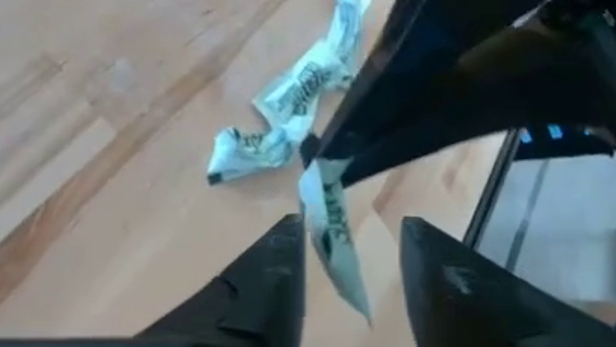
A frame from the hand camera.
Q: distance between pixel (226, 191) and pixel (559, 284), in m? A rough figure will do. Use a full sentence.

Between pixel (226, 191) and pixel (559, 284), the distance is 2.72 m.

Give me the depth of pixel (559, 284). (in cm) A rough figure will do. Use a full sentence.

Pixel (559, 284) is at a depth of 253 cm.

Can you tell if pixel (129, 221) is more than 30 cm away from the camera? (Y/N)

N

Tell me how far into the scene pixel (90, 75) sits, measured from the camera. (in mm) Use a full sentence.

The estimated depth of pixel (90, 75) from the camera is 189 mm.

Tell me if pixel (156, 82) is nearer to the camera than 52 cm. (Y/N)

Y

